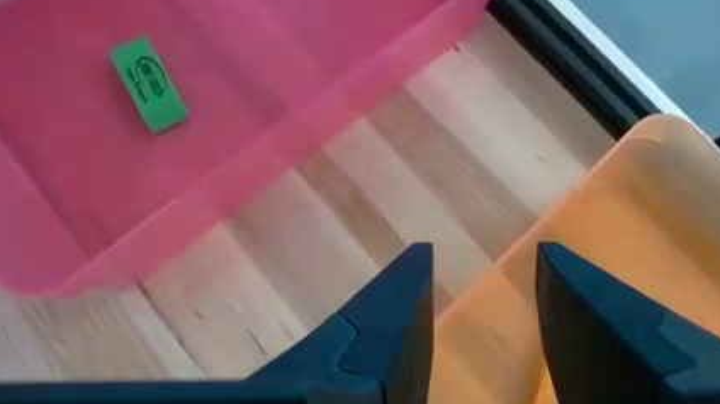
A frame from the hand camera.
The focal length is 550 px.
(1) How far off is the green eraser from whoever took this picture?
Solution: 27.3cm
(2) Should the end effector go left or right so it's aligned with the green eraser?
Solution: left
